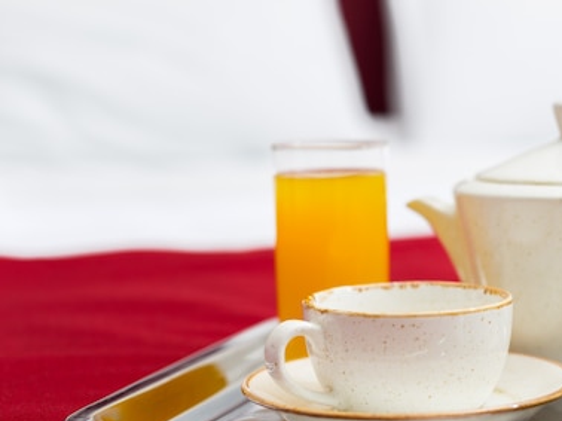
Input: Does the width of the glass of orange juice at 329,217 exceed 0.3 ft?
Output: no
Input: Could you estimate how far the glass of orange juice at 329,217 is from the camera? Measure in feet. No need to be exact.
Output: 4 ft
